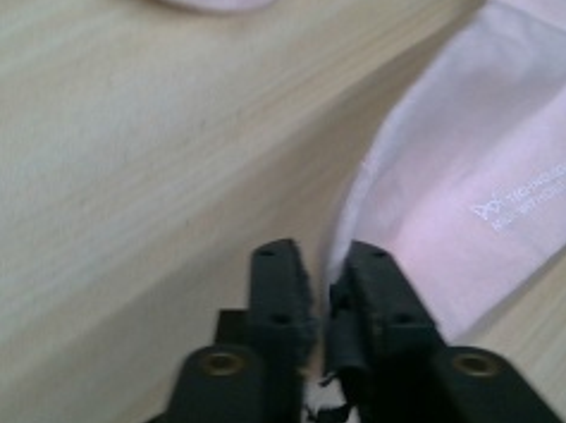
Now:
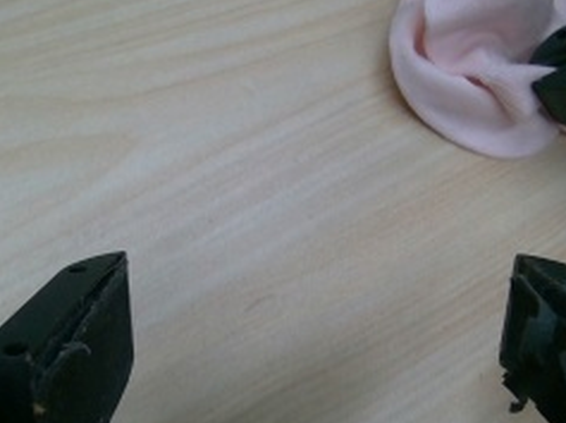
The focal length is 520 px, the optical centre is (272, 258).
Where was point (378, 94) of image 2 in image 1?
out of view
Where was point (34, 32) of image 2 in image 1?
out of view
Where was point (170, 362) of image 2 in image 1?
out of view
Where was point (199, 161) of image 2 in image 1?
out of view
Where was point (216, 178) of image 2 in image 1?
out of view
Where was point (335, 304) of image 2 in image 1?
[15, 161]
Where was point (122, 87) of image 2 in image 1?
out of view
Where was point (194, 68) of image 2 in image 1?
out of view
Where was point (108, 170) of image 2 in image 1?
out of view
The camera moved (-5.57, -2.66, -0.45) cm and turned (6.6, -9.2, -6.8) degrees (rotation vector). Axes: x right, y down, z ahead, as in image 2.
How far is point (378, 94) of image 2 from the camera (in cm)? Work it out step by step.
Match in image 1: out of view, so can't triangulate
Depth by eye ≈ 16.9 cm
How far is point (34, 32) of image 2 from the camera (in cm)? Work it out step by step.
Match in image 1: out of view, so can't triangulate
Depth by eye ≈ 15.7 cm
